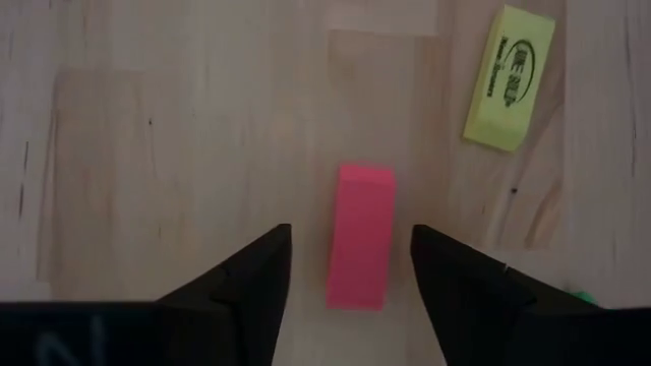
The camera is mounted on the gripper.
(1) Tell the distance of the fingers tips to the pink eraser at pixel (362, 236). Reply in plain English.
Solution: From the fingertips, the distance to the pink eraser at pixel (362, 236) comes to 0.3 cm.
